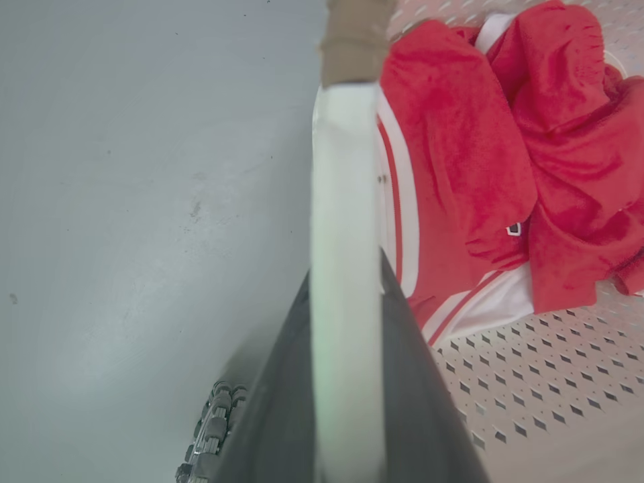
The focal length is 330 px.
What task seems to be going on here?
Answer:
Handling laundry in a basket
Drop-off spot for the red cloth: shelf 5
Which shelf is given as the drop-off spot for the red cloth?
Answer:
The drop-off spot for the red cloth is shelf 5.
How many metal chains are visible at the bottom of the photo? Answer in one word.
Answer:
One
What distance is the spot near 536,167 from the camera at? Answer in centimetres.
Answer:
~18.0 centimeters
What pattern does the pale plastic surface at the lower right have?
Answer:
Rows of small diamond-shaped holes
